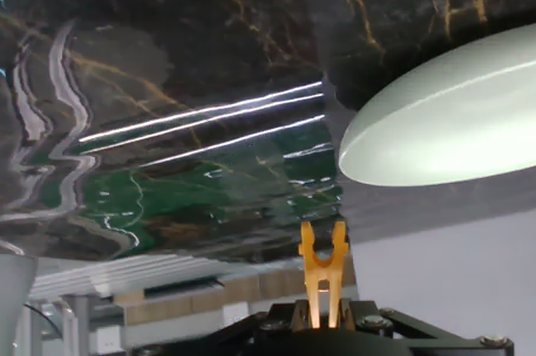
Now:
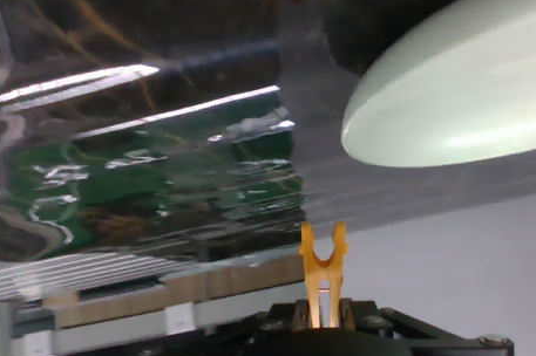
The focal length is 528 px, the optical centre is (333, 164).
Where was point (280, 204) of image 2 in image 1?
[314, 214]
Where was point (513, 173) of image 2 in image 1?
[529, 186]
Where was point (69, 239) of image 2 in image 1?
[137, 243]
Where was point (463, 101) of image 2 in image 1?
[448, 131]
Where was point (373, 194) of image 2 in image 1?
[398, 205]
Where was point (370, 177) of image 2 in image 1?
[389, 190]
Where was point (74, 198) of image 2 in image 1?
[139, 210]
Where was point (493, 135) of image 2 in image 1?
[480, 157]
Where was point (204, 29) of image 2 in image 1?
[231, 93]
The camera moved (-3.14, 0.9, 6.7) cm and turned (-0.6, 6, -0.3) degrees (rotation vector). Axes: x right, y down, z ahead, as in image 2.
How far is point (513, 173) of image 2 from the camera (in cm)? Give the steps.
In image 1: (529, 186)
Lens distortion: small
With the camera's turn undone = (529, 186) rotated by (0.6, -6, 0.3) degrees = (468, 181)
Shift in x = 468 − 513 = -45 px
Pixels from centre = 468 − 333 = 135 px
Depth = (focal length × move right − pixels from centre × move ahead) / shift = (528 × (-3.14) − 135 × 6.7) / (-45) = (-1657.92 − 904.5) / (-45) = -2562.42 / (-45) = 56.9 cm
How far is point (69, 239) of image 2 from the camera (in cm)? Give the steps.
In image 1: (137, 243)
Lens distortion: small
With the camera's turn undone = (137, 243) rotated by (0.6, -6, 0.3) degrees = (71, 240)
Shift in x = 71 − 69 = 2 px, too small to triangulate
Depth ≈ 47.6 cm
